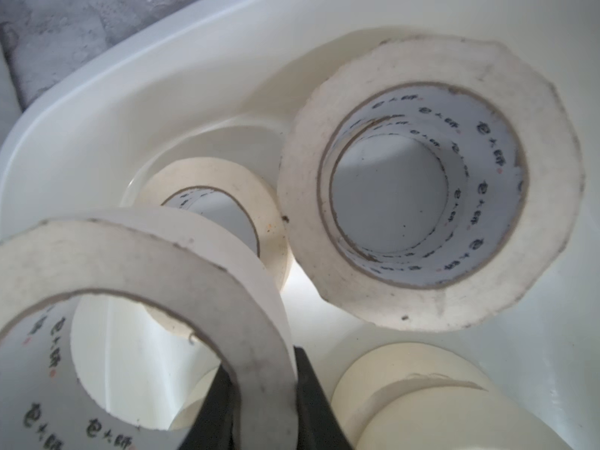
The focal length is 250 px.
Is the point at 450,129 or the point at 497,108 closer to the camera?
the point at 497,108

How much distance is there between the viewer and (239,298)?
60mm

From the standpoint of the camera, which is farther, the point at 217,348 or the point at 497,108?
the point at 497,108

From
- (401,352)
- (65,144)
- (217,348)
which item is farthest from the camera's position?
(401,352)

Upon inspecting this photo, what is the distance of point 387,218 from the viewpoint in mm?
187

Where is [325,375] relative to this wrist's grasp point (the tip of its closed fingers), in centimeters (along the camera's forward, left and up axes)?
(9.8, -3.0, -5.6)

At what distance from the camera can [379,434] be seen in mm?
146

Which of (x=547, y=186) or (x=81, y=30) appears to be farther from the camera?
(x=81, y=30)

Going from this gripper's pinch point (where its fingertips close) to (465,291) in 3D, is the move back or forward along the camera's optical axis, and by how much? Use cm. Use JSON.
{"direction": "forward", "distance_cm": 2.0}

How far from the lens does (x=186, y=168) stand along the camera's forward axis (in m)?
0.157

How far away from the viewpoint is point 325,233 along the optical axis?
0.117 metres

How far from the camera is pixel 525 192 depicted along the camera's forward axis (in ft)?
0.376

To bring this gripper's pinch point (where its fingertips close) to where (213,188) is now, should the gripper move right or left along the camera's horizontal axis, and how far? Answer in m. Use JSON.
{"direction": "left", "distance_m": 0.045}

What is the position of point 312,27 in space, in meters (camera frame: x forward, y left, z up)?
(0.124, -0.005, 0.091)

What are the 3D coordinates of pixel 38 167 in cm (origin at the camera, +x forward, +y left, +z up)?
(12.6, 15.2, 3.1)

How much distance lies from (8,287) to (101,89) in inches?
4.24

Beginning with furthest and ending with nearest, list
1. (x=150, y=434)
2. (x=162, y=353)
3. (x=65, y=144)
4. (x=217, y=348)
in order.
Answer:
(x=162, y=353) → (x=65, y=144) → (x=150, y=434) → (x=217, y=348)

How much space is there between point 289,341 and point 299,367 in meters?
0.018

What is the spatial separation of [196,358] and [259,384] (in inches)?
6.49

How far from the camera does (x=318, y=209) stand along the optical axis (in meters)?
0.116

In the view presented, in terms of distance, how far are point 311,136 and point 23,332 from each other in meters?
0.121

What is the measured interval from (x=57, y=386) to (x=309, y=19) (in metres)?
0.176

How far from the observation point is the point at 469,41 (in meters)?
0.110

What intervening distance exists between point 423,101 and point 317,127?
5.5cm

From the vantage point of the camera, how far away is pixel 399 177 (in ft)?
0.610

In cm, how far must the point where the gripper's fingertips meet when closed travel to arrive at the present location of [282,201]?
6.3

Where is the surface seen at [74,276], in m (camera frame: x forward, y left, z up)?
(0.056, 0.057, -0.012)
